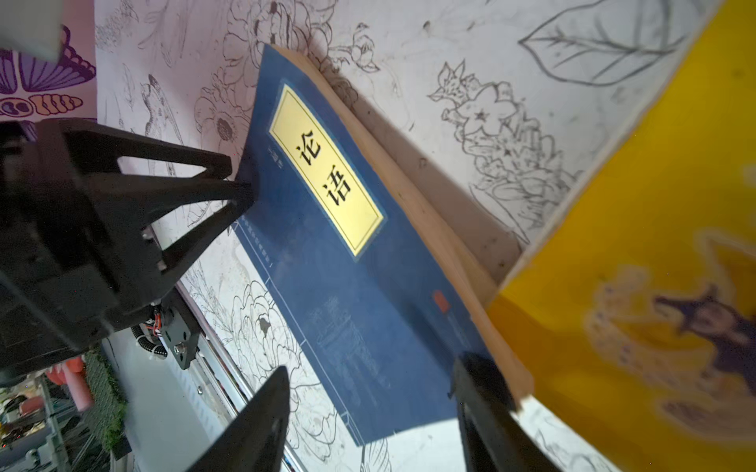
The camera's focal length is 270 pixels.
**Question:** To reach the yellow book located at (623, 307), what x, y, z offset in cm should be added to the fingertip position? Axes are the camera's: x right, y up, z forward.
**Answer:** [7.6, 2.9, -1.5]

